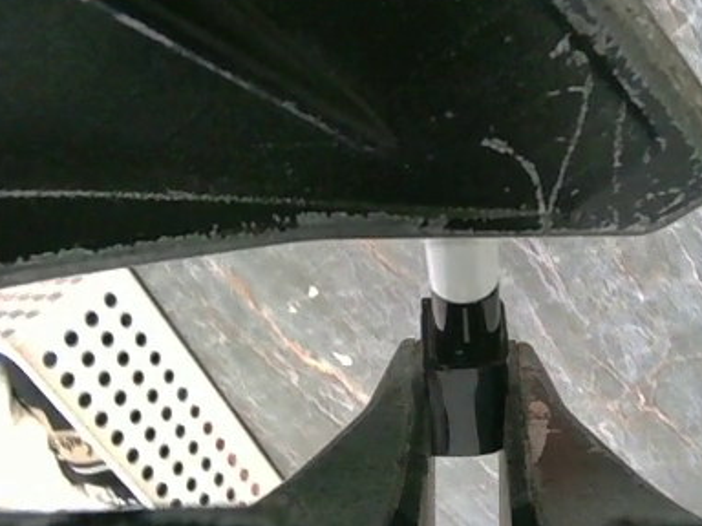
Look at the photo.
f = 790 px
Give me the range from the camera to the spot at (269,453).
54.6 cm
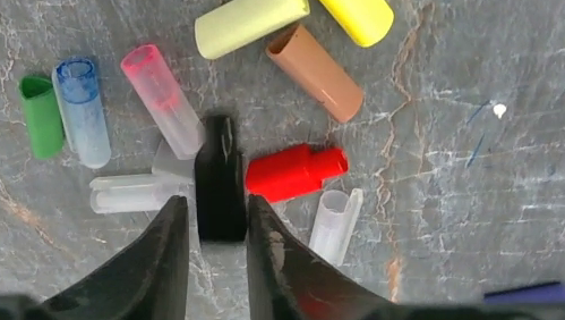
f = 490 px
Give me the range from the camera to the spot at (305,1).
12.6 cm
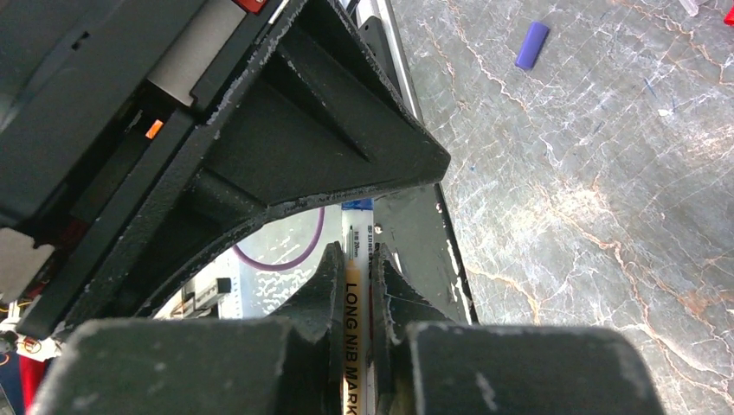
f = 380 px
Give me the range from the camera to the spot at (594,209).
23.5 cm
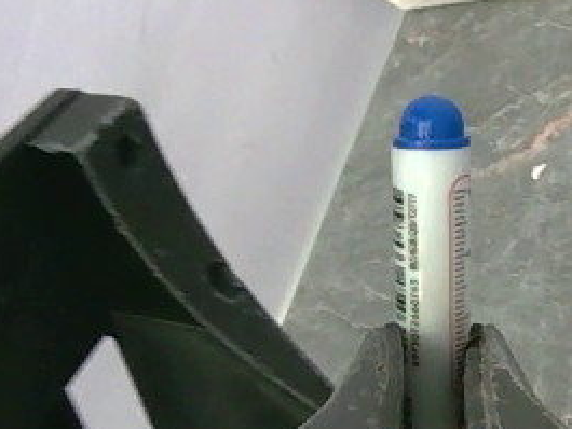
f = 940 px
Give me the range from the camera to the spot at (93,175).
17.8 cm
